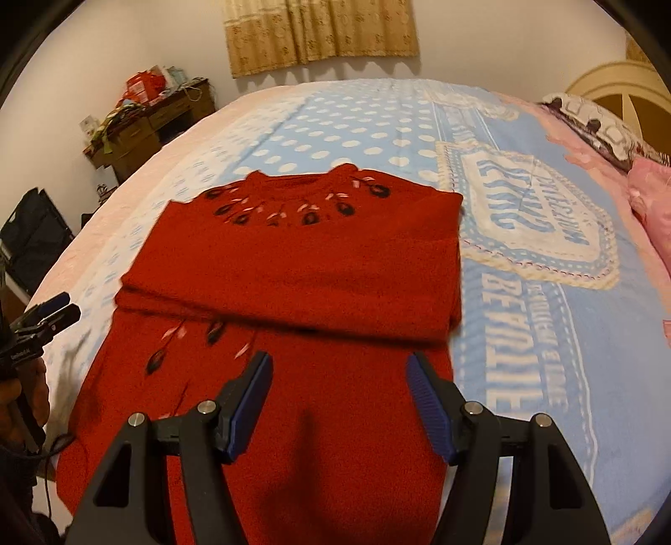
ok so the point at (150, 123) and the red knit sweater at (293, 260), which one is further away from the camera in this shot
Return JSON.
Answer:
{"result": "point at (150, 123)"}
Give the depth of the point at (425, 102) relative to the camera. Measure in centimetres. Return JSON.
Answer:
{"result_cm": 55.1}
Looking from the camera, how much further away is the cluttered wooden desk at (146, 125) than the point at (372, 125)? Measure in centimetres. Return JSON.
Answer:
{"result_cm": 77.7}
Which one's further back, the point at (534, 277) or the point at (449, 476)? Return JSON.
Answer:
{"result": "point at (534, 277)"}
